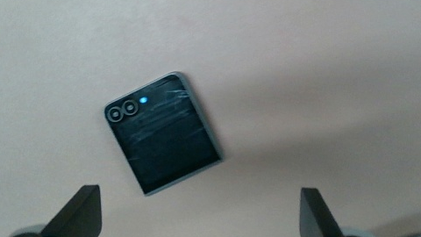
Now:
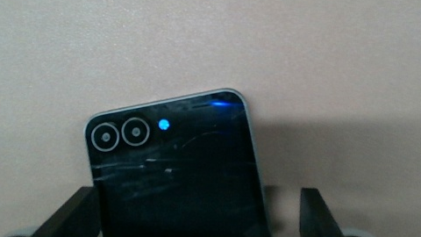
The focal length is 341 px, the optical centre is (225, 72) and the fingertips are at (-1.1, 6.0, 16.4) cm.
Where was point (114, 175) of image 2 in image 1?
[125, 132]
